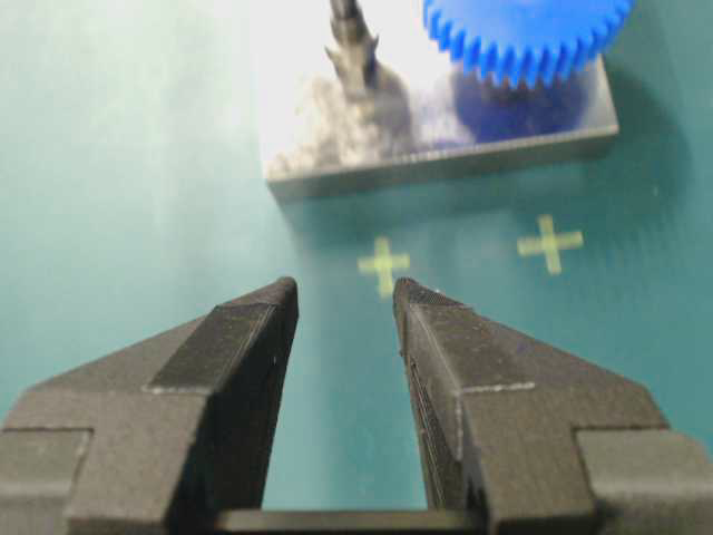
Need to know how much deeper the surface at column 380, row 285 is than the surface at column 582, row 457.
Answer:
approx. 0.233 m
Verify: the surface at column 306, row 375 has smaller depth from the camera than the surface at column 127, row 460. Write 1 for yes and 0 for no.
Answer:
0
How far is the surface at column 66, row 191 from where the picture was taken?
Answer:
approx. 0.344 m
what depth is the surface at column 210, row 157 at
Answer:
approx. 0.340 m
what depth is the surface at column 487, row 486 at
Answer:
approx. 0.078 m
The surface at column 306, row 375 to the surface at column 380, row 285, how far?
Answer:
approx. 0.049 m
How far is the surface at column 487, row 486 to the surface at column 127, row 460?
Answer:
approx. 0.039 m
